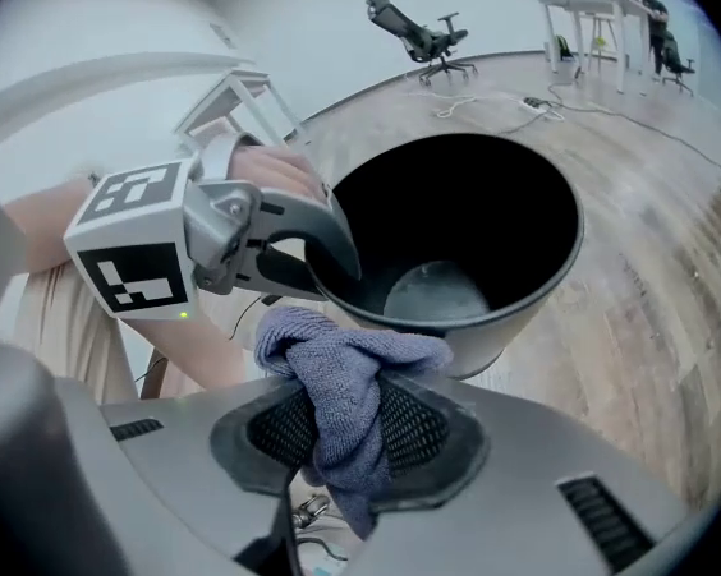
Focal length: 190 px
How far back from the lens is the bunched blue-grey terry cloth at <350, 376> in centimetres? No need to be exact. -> 8 cm.
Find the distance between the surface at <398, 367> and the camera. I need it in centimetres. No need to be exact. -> 10 cm.
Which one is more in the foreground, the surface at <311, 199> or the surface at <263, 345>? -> The surface at <263, 345>.
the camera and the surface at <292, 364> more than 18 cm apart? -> Nope.
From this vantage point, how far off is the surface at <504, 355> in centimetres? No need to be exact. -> 26 cm.
